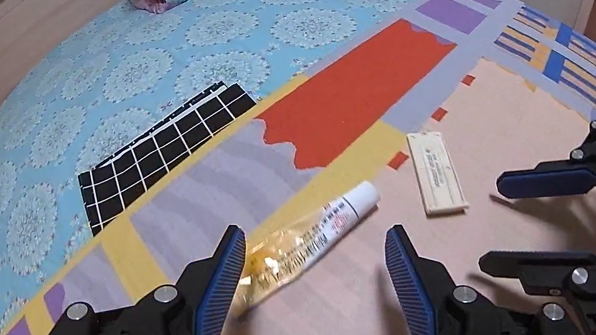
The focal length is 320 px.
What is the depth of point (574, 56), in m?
0.216
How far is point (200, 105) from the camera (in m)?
0.563
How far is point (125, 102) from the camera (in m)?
0.607
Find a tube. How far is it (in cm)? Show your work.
Position in the image: (308, 245)
Opposite edges: (289, 225), (315, 262)
Size in pixels = sqrt((315 - 289)^2 + (262 - 225)^2) = 45 px
True size: about 2.0 cm
Depth = focal length * true size / size in pixels = 320 * 2.0 / 45 = 14.2 cm
